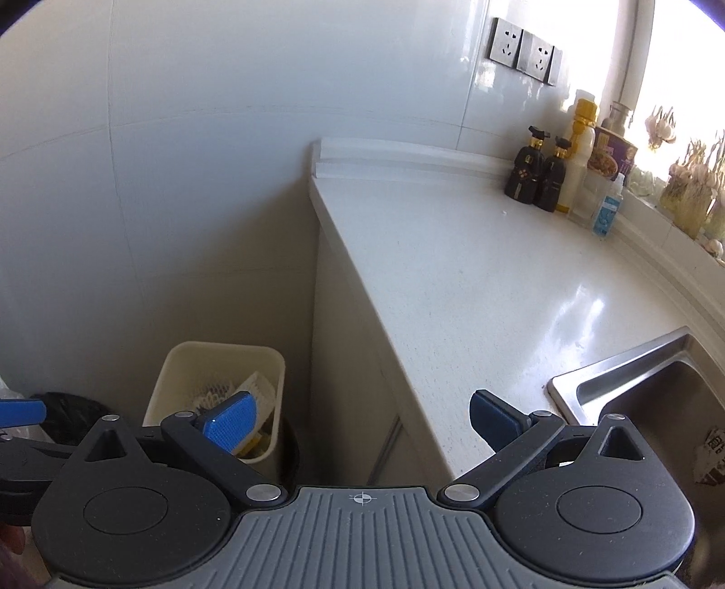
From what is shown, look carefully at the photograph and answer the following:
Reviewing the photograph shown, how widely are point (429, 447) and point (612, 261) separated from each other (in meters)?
0.50

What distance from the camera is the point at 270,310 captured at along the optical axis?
65.7 cm

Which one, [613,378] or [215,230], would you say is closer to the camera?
[613,378]

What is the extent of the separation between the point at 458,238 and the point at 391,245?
9.6 centimetres

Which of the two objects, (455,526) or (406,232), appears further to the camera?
(406,232)

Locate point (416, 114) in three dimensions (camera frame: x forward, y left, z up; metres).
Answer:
(0.485, -0.089, 0.325)

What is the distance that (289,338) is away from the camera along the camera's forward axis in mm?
716

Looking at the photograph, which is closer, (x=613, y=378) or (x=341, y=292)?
(x=613, y=378)

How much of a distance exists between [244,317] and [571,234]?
638 millimetres

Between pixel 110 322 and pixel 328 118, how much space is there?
56.8 centimetres

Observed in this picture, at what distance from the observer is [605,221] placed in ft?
1.69

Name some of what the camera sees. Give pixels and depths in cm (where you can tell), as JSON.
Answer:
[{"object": "printed scrap", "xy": [712, 458]}, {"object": "steel sink", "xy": [644, 399], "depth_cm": 27.0}]

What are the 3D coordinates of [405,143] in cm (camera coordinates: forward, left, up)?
(51.3, -7.2, 28.1)

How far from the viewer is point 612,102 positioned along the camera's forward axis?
0.48 m

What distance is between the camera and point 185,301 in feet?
1.91

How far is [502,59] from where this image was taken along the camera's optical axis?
432mm

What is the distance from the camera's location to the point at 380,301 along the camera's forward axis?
0.27m

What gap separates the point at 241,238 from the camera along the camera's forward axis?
54.5 cm
